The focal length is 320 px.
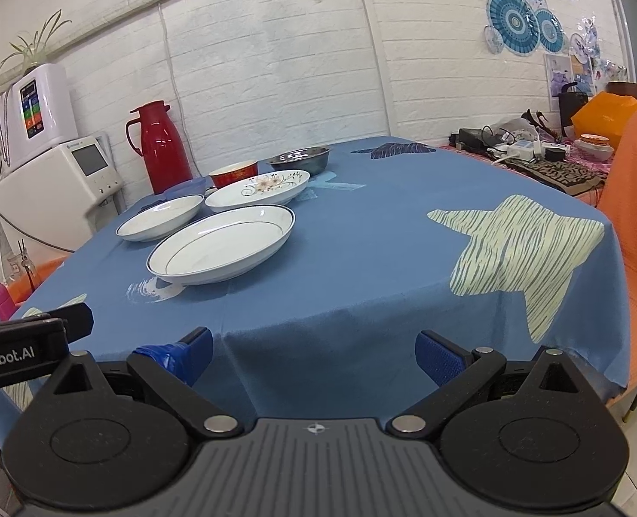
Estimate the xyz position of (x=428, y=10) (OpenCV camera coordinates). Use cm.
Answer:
(40.2, -90.2, 85.5)

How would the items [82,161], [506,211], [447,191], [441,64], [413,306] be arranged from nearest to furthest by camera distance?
[413,306] → [506,211] → [447,191] → [82,161] → [441,64]

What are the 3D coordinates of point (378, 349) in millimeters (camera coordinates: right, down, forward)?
(48, 73, 248)

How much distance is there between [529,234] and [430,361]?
23.1cm

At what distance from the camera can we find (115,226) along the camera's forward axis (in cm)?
67.9

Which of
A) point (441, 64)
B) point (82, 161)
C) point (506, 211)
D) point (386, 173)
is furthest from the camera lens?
point (441, 64)

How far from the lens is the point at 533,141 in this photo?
2.928 feet

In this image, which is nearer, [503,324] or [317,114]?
[503,324]

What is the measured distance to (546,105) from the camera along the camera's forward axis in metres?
1.062

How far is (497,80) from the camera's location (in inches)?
39.26

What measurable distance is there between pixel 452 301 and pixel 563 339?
0.182m

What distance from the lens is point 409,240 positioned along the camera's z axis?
31.6 cm

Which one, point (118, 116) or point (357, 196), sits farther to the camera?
point (118, 116)

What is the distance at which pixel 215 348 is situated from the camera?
236mm

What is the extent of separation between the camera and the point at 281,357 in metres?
0.242

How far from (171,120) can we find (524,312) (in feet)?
3.528

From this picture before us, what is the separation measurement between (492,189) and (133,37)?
45.07 inches

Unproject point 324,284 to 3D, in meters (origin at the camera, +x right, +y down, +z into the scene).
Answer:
(0.005, 0.022, 0.276)

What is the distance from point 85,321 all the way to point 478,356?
18.6 cm

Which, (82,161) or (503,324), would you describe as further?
(82,161)

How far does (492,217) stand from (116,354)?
407 mm

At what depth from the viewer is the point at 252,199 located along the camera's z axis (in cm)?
56.2

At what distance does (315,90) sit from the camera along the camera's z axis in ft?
3.123
